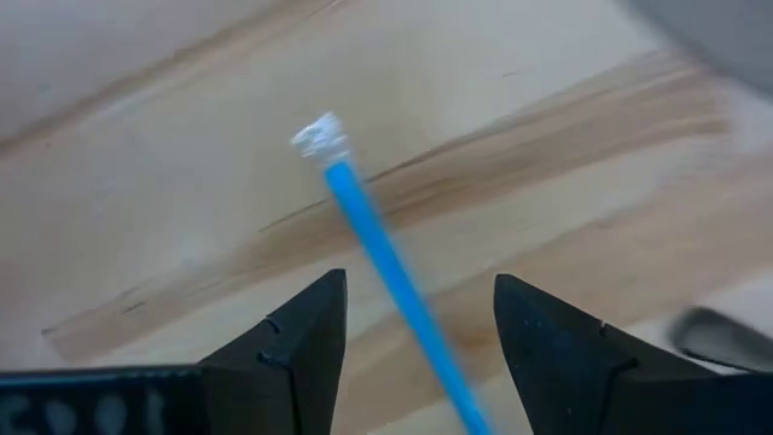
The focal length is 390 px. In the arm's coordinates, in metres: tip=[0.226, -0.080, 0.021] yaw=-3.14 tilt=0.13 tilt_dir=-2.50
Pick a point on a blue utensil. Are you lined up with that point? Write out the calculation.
Blue utensil: pixel (387, 272)
Where the gripper would land: (412, 256)
Gap right in the image ~ -0.009 m
Gap up in the image ~ -0.006 m
Image right, in the arm's axes = (cos(yaw), sin(yaw)) = (cos(-3.14), sin(-3.14)) = (-1.000, -0.002)
Image up, in the arm's axes = (-sin(yaw), cos(yaw)) = (0.002, -1.000)
Move = gap right * image right + gap up * image up = -0.009 * (-1.000, -0.002) + (-0.006) * (0.002, -1.000) = (0.009, 0.006) m
New position = tip + move = (0.226, -0.080) + (0.009, 0.006) = (0.235, -0.074) m
Length of the move = sqrt(0.009**2 + 0.006**2) = 0.011 m
Lined up (within 0.02 m)? 0.011 < 0.02, so yes
